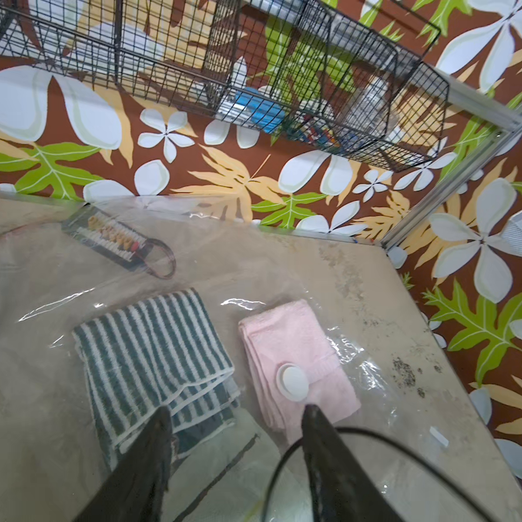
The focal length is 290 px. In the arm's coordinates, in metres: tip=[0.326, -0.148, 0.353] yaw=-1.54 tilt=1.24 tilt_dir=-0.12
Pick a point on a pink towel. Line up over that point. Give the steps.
Pink towel: pixel (283, 334)
Spot straight below the gripper: (125, 507)
Gap right in the image: about 0.203 m
Gap up in the image: about 0.220 m
Image right, in the arm's axes = (cos(yaw), sin(yaw)) = (cos(-1.54), sin(-1.54)) = (0.031, -1.000)
Image up, in the arm's axes = (-sin(yaw), cos(yaw)) = (1.000, 0.031)
Move = gap right * image right + gap up * image up = 0.203 * (0.031, -1.000) + 0.220 * (1.000, 0.031) = (0.226, -0.196) m
New position = tip + move = (0.326, -0.148) + (0.226, -0.196) = (0.552, -0.344) m
Length of the move = sqrt(0.226^2 + (-0.196)^2) = 0.299 m
Lined up before moving (within 0.02 m)? 0.299 >= 0.02, so no
